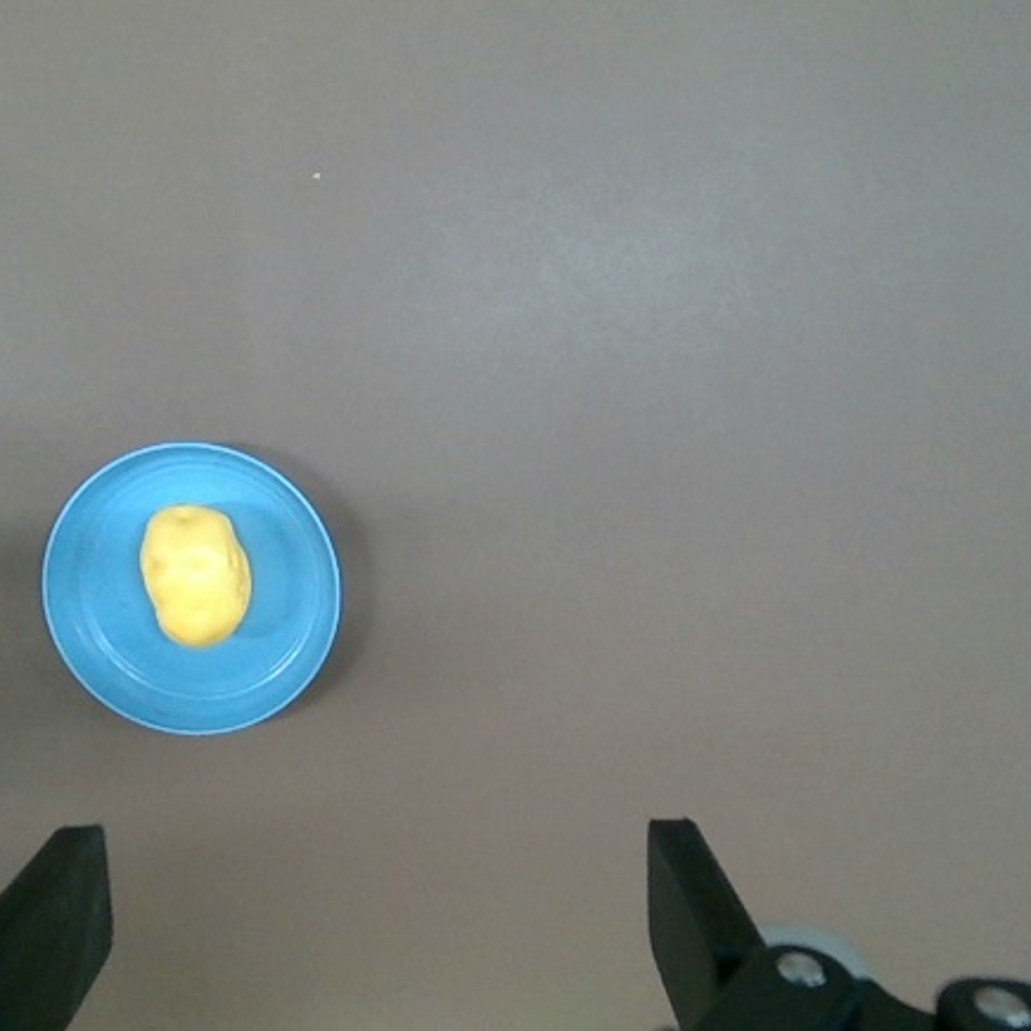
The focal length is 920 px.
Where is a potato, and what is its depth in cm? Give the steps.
Location: (193, 574)
Edge pixels: (196, 506), (196, 645)
Size in the image = 645 - 506 = 139 px
True size: about 9.1 cm
Distance = focal length * true size / size in the image = 920 * 9.1 / 139 = 60.2 cm
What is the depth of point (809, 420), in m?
0.608
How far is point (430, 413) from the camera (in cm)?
61.0
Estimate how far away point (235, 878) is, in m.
0.656
